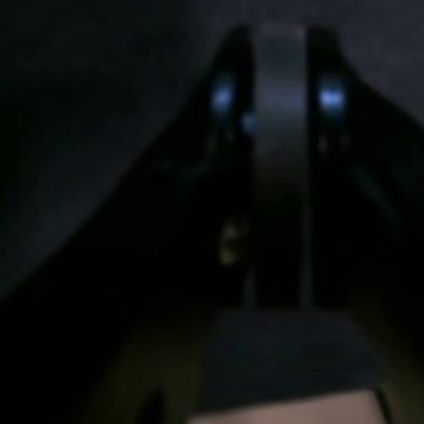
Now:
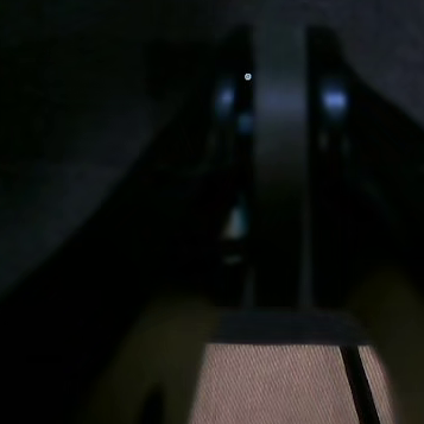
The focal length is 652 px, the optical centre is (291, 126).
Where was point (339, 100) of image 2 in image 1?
on the gripper
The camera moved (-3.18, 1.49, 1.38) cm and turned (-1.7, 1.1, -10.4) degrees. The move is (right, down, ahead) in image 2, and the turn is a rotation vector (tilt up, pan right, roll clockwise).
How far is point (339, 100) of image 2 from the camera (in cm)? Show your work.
In image 1: it moves with the camera, so can't triangulate
Estimated depth ~ 8.9 cm
